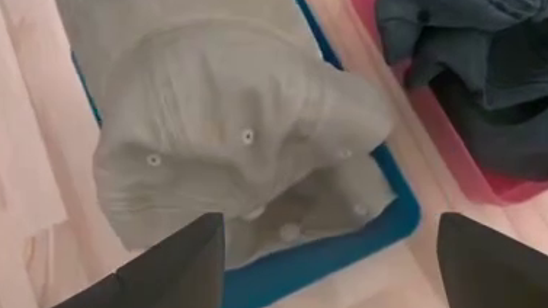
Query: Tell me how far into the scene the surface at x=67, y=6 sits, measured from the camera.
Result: 27.9cm
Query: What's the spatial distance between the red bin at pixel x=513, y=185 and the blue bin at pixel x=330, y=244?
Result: 14.4cm
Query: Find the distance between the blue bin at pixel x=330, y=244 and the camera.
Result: 37.9cm
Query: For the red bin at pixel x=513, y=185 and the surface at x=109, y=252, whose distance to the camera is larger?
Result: The surface at x=109, y=252
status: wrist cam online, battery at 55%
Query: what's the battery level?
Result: The battery is at 55%.
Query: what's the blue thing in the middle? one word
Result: Bin
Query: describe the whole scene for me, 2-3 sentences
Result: A beige-grey piece of fabric with small round buttons is bunched up in a blue bin. A red bin holding dark fabric sits to its upper right, both on a light wood-look surface. Two dark gripper fingers show at the bottom of the view.
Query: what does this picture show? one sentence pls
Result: A gripper's view of two bins, one blue with beige-grey fabric in it and one red with dark fabric in it, on a light wood-look surface.
